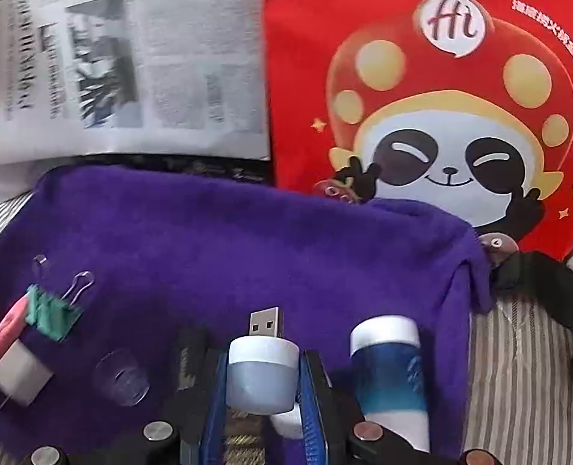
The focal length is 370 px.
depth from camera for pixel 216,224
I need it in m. 0.255
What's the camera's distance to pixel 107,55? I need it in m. 0.223
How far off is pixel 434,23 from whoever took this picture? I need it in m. 0.154
